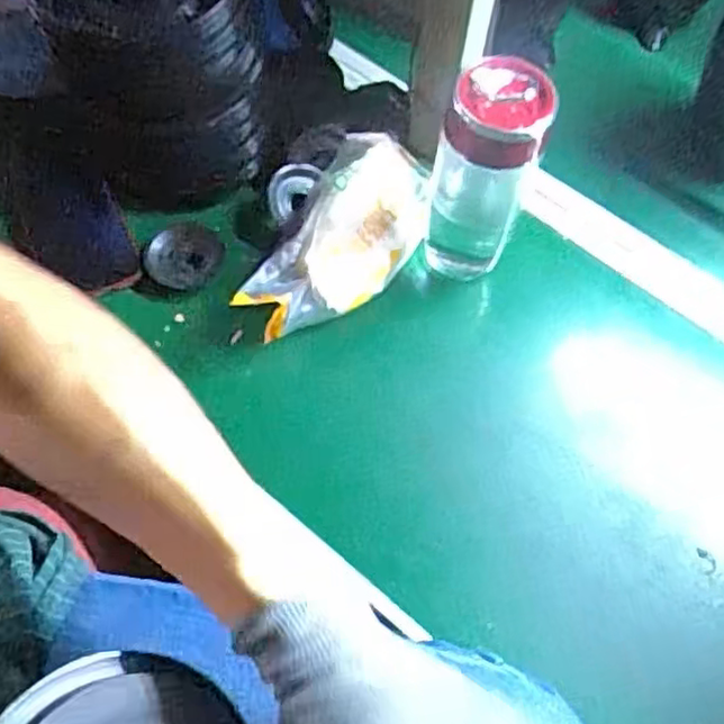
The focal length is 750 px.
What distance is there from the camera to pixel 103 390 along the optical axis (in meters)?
0.304

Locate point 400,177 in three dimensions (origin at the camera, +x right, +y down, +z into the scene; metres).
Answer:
(0.032, -0.153, 0.621)

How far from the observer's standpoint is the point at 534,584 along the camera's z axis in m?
0.534

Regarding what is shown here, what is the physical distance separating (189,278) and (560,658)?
15.63 inches

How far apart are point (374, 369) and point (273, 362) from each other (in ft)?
0.257

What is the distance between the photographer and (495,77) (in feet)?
1.582

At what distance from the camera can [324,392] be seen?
0.561 meters

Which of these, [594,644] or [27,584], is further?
[594,644]

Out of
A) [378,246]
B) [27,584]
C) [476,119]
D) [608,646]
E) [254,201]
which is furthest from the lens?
[254,201]

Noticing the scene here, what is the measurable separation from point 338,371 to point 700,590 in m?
0.296

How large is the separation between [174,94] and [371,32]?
26.7cm

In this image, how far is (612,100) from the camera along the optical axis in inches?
30.60

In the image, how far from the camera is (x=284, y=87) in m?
0.668

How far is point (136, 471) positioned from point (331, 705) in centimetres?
11.7

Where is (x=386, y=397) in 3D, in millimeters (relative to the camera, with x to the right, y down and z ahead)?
(18, 26, 554)

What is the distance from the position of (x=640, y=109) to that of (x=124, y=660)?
71.0 cm

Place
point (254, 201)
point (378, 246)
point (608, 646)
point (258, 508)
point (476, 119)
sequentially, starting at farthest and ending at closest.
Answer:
point (254, 201), point (378, 246), point (608, 646), point (476, 119), point (258, 508)

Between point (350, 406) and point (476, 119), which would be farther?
point (350, 406)

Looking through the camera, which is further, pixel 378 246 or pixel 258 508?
pixel 378 246

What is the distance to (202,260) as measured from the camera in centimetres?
59.4

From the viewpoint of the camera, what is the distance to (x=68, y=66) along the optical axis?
619mm

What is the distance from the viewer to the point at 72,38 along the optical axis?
1.927 ft

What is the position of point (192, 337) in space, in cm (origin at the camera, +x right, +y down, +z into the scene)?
(-13.1, -1.9, 57.9)
